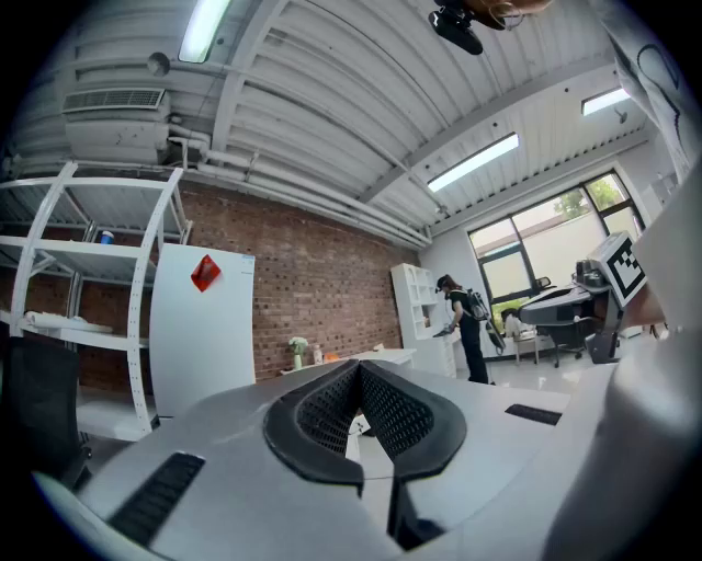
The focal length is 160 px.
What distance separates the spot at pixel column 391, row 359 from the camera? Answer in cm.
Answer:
140.3 centimetres
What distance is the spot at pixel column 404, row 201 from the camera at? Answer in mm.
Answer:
2491 millimetres
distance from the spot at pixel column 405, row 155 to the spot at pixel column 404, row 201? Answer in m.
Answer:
0.841 metres
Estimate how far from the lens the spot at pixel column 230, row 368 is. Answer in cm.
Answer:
64.4 centimetres
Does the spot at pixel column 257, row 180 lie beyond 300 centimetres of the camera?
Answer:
No
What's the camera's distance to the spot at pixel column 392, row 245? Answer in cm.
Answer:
300.1 centimetres
